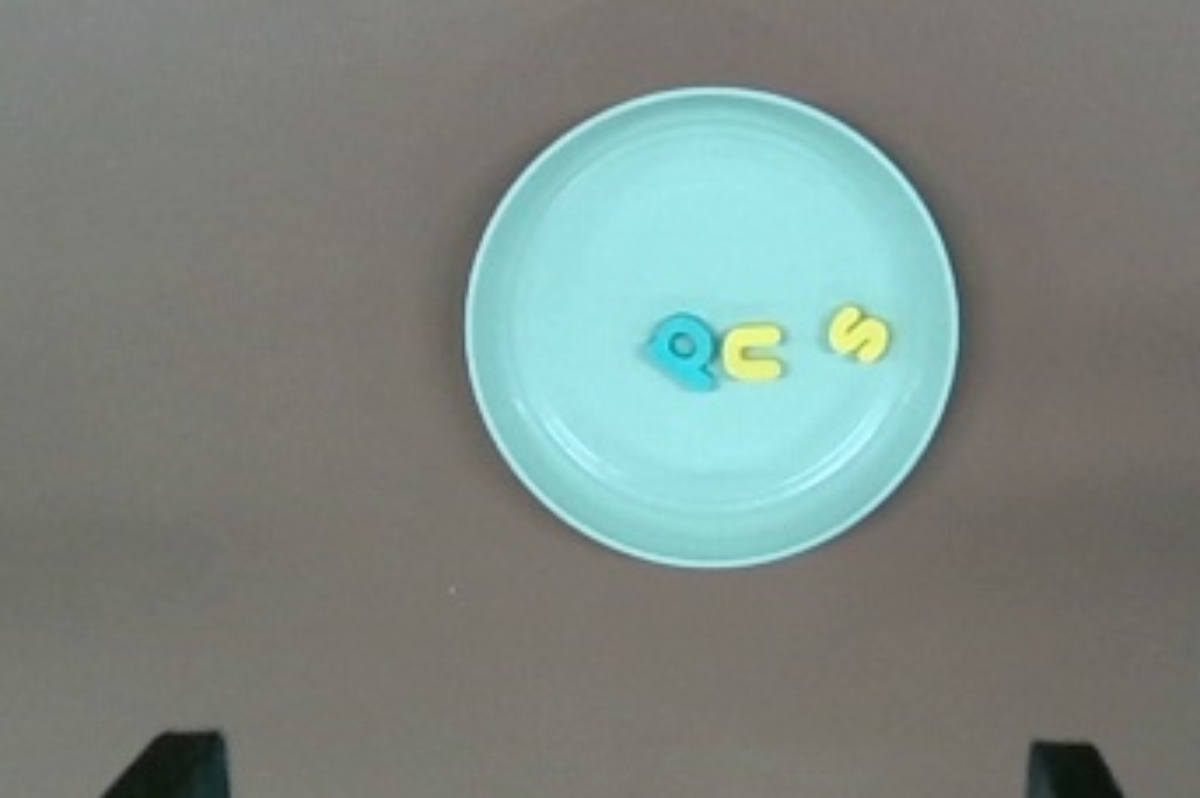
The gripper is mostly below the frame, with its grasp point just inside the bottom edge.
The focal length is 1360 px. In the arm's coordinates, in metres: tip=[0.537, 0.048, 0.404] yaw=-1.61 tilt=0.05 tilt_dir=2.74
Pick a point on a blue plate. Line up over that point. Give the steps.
Blue plate: at (701, 218)
Spot straight below the gripper: (710, 266)
Offset right in the picture ≈ -0.003 m
Offset up in the picture ≈ 0.020 m
Picture right, in the arm's axes = (cos(yaw), sin(yaw)) = (cos(-1.61), sin(-1.61)) = (-0.039, -0.999)
Picture up, in the arm's axes = (-sin(yaw), cos(yaw)) = (0.999, -0.039)
Move = offset right × picture right + offset up × picture up = -0.003 × (-0.039, -0.999) + 0.020 × (0.999, -0.039) = (0.020, 0.002) m
New position = tip + move = (0.537, 0.048) + (0.020, 0.002) = (0.557, 0.050) m
Distance to move = √(0.020² + 0.002²) = 0.02010 m
Lined up already (within 0.02 m)? 0.02010 ≥ 0.02, so no
